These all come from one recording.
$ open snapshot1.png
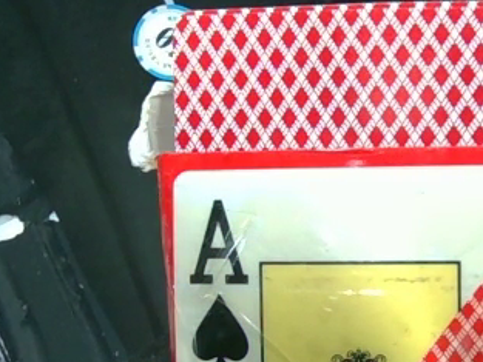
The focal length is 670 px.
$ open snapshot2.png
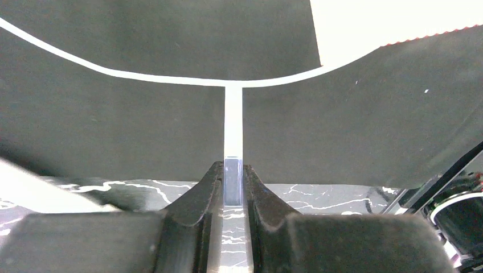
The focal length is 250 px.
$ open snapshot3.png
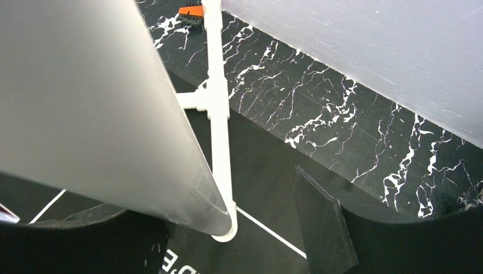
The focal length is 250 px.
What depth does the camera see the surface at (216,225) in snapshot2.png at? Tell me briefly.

Maybe 92 mm.

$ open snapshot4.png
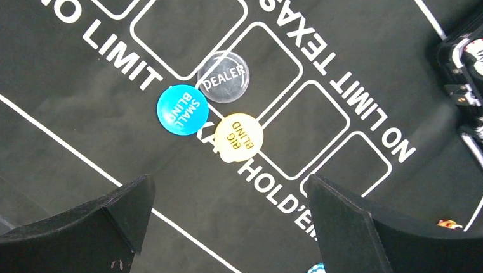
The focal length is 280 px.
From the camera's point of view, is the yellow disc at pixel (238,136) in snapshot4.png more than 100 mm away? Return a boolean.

true

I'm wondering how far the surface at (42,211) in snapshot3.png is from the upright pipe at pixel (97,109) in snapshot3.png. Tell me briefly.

~398 mm

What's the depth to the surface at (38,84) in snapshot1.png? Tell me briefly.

It's about 386 mm away.

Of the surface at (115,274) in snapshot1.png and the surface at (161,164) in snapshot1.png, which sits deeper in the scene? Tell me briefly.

The surface at (115,274) in snapshot1.png, I'd say.

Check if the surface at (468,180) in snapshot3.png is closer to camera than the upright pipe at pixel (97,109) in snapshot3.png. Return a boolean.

false

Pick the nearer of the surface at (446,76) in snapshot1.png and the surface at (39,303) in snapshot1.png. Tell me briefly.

Looks like the surface at (446,76) in snapshot1.png.

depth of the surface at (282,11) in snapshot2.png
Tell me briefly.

That's 148 mm.

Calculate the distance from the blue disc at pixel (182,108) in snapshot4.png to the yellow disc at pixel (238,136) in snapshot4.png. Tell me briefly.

That's roughly 63 mm.

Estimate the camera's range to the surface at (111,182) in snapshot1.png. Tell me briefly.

The depth is 380 mm.

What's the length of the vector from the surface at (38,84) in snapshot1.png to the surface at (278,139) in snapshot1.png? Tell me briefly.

The distance is about 304 mm.

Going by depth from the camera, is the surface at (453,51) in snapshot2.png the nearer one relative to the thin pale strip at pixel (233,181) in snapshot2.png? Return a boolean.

false

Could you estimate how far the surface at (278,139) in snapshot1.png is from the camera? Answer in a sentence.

The camera is 106 mm from the surface at (278,139) in snapshot1.png.

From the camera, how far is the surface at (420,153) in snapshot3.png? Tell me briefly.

Maybe 379 mm.

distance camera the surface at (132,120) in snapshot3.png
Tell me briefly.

About 53 mm from the camera.

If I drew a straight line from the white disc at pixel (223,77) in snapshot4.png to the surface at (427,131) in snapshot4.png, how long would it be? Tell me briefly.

Approximately 239 mm.

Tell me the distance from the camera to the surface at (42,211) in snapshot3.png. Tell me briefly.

It's roughly 337 mm from the lens.

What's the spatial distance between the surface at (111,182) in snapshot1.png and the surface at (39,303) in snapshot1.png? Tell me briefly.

Roughly 76 mm in a straight line.

